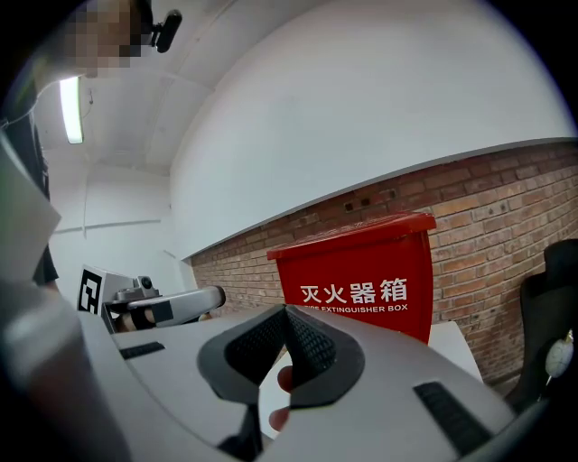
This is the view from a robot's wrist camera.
distance from camera to the red box at <366, 279> (centimeters) ... 22
the spot at pixel <256, 164> depth from viewpoint (centimeters) ... 71
depth at the spot at pixel <307, 257> (centimeters) ... 29
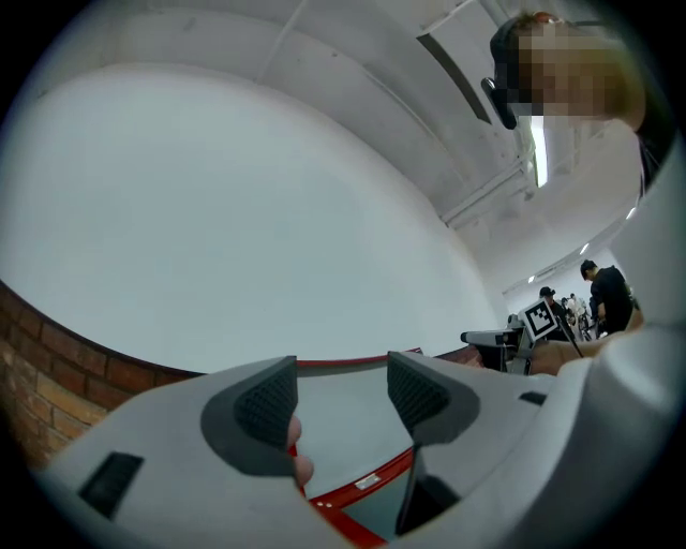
distance from camera to the raised lid at <344, 424> (centimeters) ... 20
the spot at pixel <369, 189> depth from viewpoint (centimeters) ... 73
depth at the spot at pixel <353, 219> (centimeters) ... 52
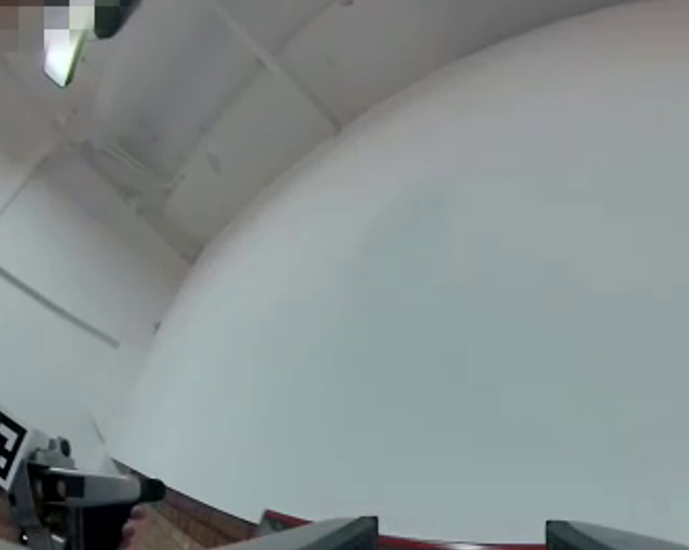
distance from camera to the spot at pixel <391, 420> (centimeters) ... 33
the spot at pixel <503, 250> depth from viewpoint (centimeters) ... 37
depth at the spot at pixel <244, 500> (centimeters) ... 44
